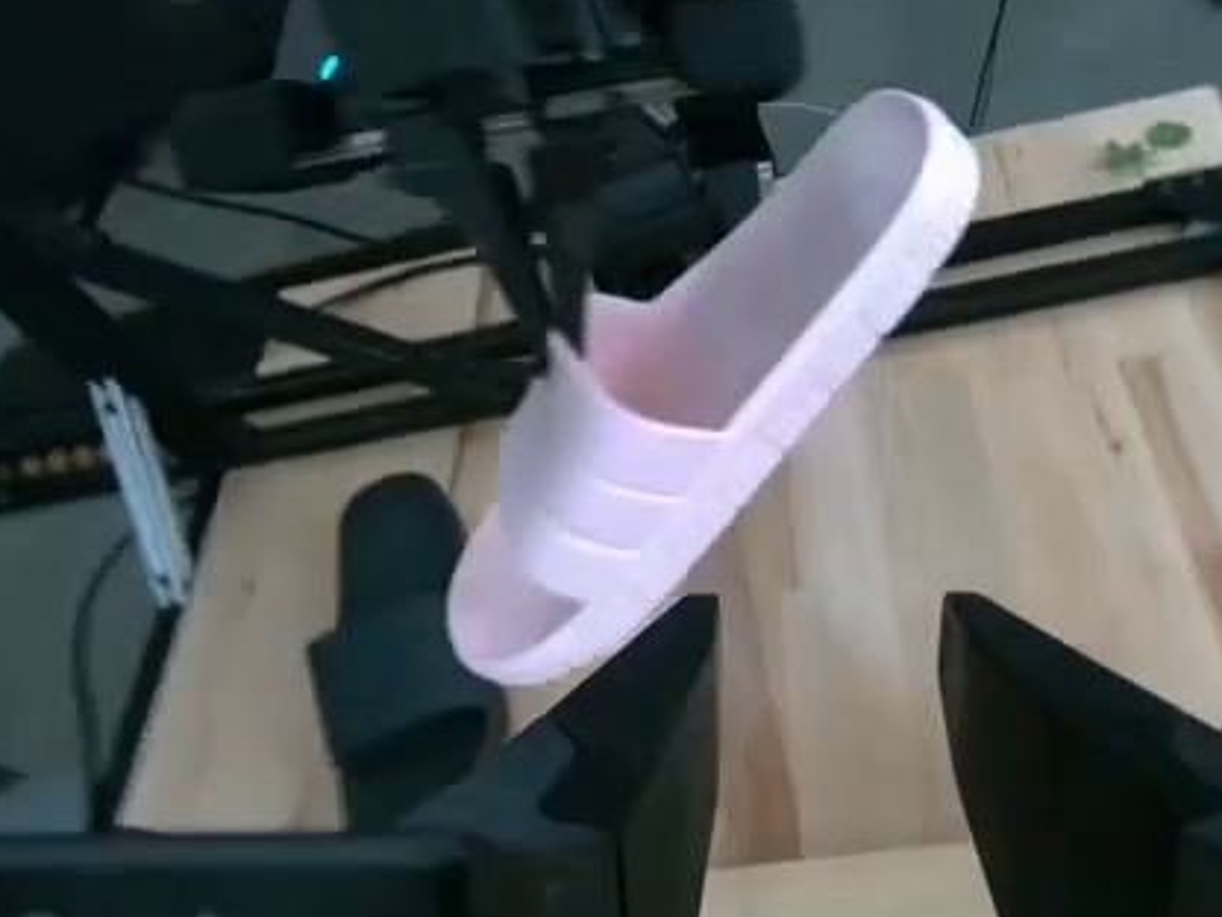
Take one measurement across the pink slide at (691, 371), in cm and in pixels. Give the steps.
Actual span ≈ 24.2 cm
Endpoints: (459, 655), (915, 98)
Apparent span = √((915 - 459)² + (655 - 98)²) = 720 px
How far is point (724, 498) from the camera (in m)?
0.308
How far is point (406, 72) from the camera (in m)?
0.274
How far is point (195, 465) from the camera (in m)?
0.697
